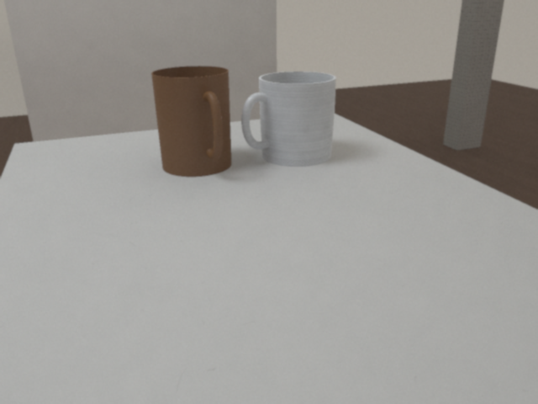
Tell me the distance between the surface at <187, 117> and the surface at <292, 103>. 4.8 inches.
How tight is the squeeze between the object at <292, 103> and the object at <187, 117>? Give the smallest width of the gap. 0.6 inches.
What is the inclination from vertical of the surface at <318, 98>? 0 deg.
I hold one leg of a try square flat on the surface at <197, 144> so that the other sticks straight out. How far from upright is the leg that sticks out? 89 deg.
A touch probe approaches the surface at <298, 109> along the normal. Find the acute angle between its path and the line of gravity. 89 deg.
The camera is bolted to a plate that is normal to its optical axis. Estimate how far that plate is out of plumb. 23 deg.
